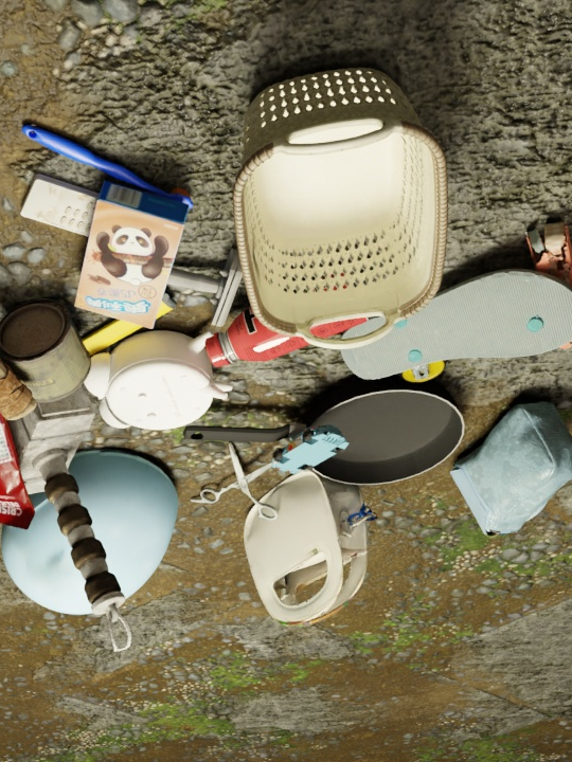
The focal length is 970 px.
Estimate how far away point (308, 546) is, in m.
1.290
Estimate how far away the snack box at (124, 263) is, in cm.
97.7
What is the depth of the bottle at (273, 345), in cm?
105.7
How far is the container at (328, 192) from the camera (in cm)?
88.8
